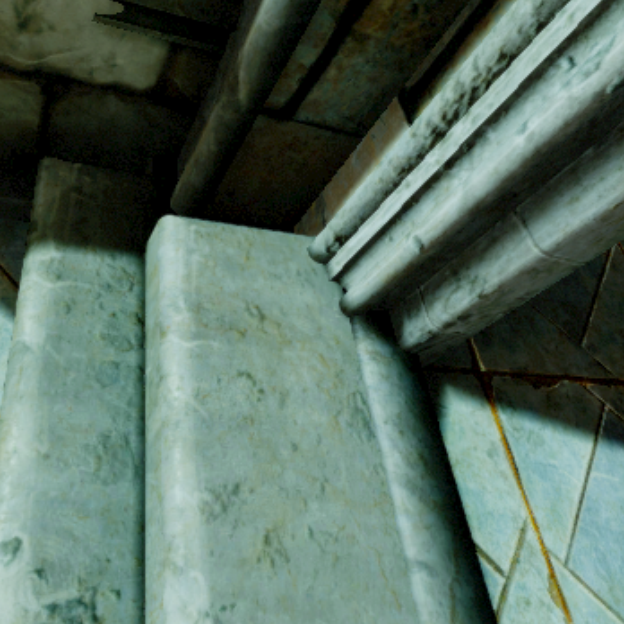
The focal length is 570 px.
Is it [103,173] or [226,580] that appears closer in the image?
[226,580]

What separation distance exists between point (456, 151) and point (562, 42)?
0.26 meters

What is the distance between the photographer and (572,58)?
93 cm

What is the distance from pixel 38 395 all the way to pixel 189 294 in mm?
386

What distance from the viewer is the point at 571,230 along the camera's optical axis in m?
1.08

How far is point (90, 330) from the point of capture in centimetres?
133

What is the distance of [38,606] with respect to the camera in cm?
107

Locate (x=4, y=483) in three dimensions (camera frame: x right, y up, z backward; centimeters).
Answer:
(-61, -33, -112)

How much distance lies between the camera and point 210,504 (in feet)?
3.60

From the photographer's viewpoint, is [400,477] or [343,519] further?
[400,477]

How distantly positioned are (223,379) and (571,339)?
4.09ft

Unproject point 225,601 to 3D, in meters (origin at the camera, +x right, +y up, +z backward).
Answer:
(-0.16, -0.47, -1.04)

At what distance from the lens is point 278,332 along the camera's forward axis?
1.34m

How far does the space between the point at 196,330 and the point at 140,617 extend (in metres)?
0.53

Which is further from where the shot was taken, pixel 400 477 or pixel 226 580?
pixel 400 477

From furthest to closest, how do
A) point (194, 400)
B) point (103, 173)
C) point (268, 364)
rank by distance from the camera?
1. point (103, 173)
2. point (268, 364)
3. point (194, 400)

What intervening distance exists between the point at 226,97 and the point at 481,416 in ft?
3.45

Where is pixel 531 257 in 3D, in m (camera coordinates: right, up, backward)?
(0.40, 0.12, -1.15)

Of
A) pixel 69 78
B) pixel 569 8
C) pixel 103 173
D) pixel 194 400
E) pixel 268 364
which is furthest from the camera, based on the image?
pixel 103 173

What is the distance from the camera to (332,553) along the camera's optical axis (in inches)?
46.3

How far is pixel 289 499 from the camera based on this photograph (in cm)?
118

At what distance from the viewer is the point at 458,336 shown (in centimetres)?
143

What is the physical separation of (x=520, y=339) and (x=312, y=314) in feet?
2.53
